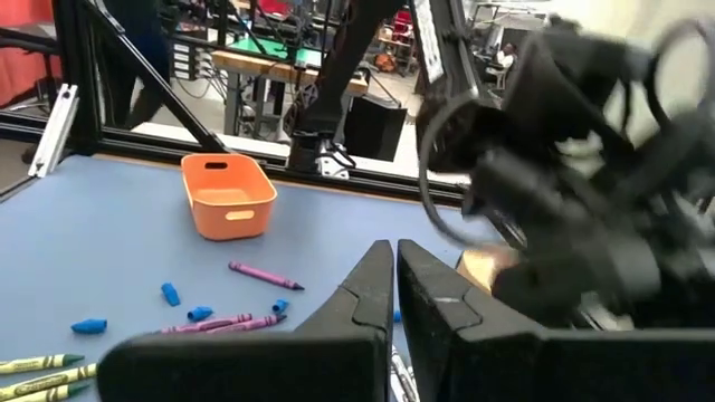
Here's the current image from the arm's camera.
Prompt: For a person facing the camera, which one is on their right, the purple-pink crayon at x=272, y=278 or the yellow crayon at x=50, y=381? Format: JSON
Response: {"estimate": "the yellow crayon"}

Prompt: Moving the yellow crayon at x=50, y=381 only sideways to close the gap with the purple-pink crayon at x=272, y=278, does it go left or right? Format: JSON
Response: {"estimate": "right"}

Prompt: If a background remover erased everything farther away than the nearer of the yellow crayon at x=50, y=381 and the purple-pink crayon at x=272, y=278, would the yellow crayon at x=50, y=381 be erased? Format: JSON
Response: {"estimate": "no"}

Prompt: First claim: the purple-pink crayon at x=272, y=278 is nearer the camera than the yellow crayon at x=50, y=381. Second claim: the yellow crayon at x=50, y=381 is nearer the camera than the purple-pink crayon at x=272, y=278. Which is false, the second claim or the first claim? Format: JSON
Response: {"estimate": "the first claim"}

